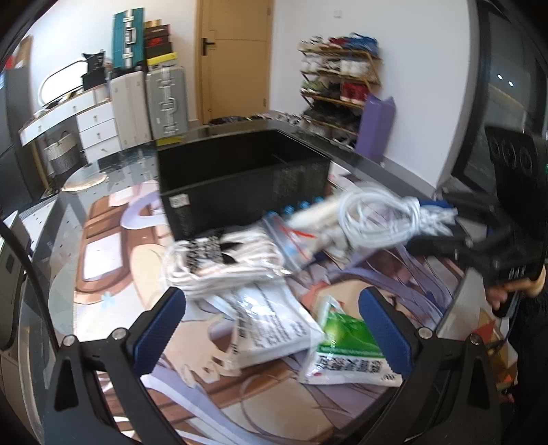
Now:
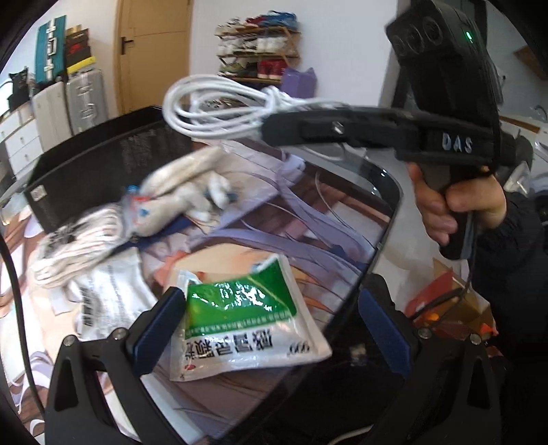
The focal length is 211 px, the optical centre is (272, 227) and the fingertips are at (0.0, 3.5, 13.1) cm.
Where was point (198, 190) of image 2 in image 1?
[341, 232]
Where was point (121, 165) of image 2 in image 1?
[269, 193]
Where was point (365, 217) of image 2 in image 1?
[447, 269]
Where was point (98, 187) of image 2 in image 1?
[237, 204]
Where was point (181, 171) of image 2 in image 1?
[332, 214]
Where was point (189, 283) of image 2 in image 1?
[329, 309]
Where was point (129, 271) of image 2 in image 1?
[282, 294]
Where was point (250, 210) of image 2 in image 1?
[372, 254]
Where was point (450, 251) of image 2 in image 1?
[498, 312]
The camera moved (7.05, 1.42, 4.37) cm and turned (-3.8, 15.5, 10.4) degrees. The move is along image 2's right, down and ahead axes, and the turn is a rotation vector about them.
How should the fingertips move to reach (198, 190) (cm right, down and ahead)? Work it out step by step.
Match in image 1: (341, 232)
Lens distortion: too large to triangulate
Estimated depth ≈ 15.8 cm
Right of the camera ≈ -5.8 cm
Down from the camera ≈ -3.0 cm
Offset = (right, down, depth) - fingertips = (-5.8, -3.0, 15.8) - (0.0, 3.5, 13.1) = (-5.8, -6.5, 2.7) cm
Is that point where the fingertips would close? no
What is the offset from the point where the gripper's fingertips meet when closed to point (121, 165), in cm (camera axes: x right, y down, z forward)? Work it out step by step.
Match in image 1: (269, 193)
Lens distortion: too large to triangulate
Estimated depth ≈ 14.3 cm
Right of the camera ≈ -13.1 cm
Down from the camera ≈ -5.4 cm
Offset = (right, down, depth) - fingertips = (-13.1, -5.4, 14.3) - (0.0, 3.5, 13.1) = (-13.1, -8.9, 1.2) cm
Is that point where the fingertips would close? no
